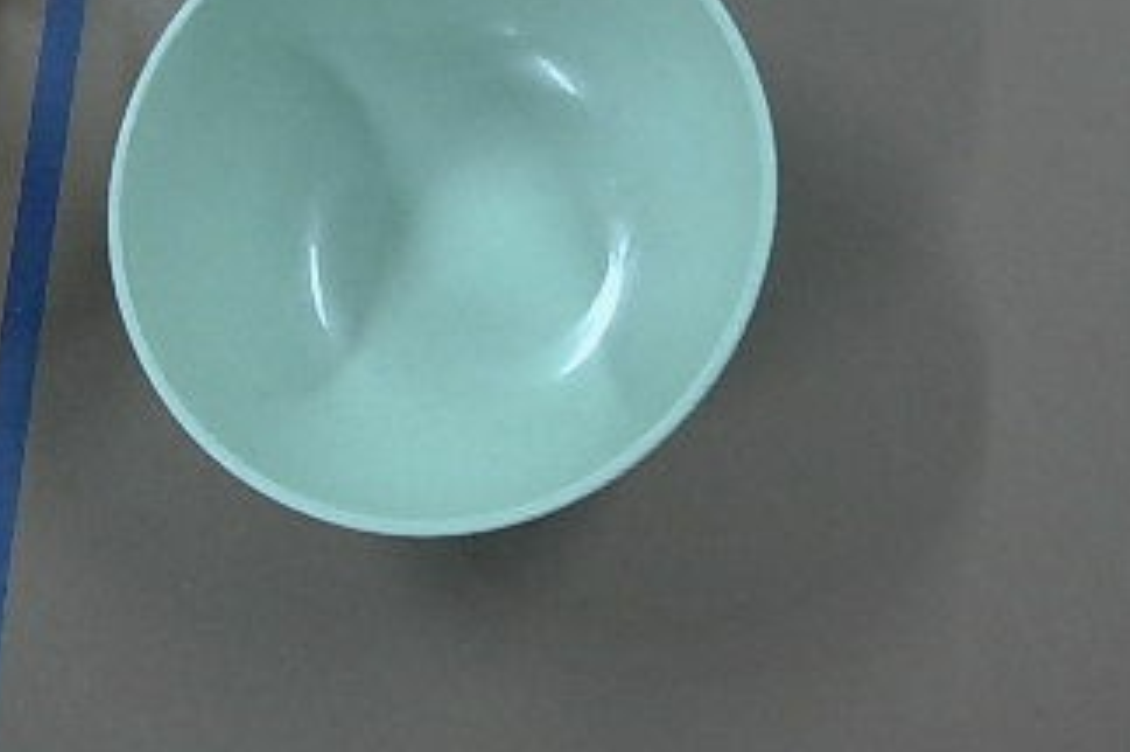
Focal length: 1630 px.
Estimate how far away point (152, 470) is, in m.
0.37
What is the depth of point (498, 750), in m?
0.35
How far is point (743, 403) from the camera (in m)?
0.36
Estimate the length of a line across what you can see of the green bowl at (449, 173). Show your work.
Actual span ≈ 13.3 cm
Edge pixels: (110, 202), (774, 202)
Span in the image = 774 − 110 = 664 px
